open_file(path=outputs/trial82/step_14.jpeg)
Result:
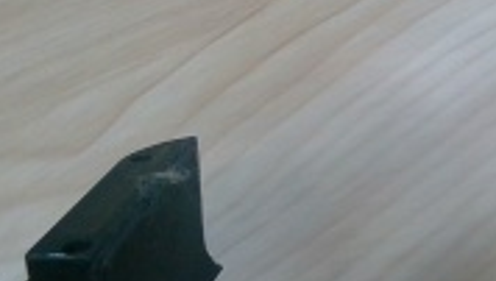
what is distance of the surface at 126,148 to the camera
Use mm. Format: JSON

{"result_mm": 152}

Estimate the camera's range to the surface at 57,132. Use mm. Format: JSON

{"result_mm": 157}

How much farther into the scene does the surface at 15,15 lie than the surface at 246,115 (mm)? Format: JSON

{"result_mm": 27}

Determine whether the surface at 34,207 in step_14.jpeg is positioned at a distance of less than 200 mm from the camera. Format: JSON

{"result": true}

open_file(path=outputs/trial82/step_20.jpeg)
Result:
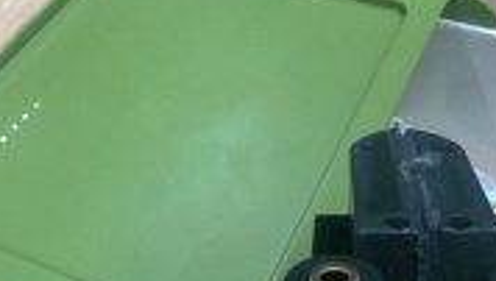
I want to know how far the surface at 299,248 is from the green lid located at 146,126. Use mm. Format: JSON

{"result_mm": 61}

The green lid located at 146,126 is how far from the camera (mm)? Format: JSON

{"result_mm": 176}

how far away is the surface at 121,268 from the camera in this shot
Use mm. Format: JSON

{"result_mm": 149}

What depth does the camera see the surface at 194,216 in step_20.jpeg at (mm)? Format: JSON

{"result_mm": 155}

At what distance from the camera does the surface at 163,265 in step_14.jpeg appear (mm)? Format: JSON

{"result_mm": 85}

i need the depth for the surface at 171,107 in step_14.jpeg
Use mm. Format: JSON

{"result_mm": 156}

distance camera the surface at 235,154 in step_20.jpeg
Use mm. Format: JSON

{"result_mm": 164}

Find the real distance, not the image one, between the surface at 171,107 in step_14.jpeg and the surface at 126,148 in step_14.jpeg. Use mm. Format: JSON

{"result_mm": 15}

